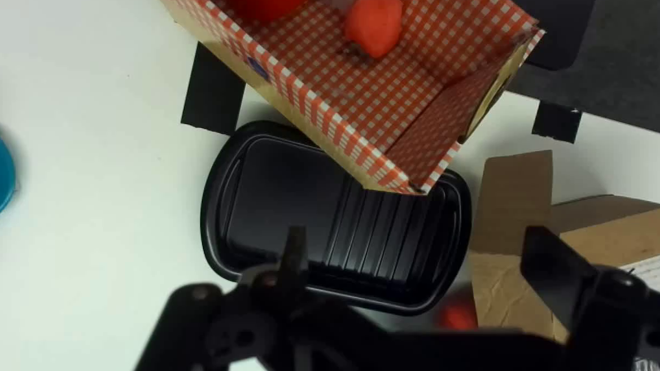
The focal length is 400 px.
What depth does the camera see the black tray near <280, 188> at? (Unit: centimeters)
Maybe 39.6 cm.
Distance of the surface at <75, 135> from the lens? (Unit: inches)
Approximately 14.7 in.
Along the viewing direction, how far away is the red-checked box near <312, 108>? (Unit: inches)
About 10.1 in from the camera.
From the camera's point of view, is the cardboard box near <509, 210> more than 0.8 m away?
No.
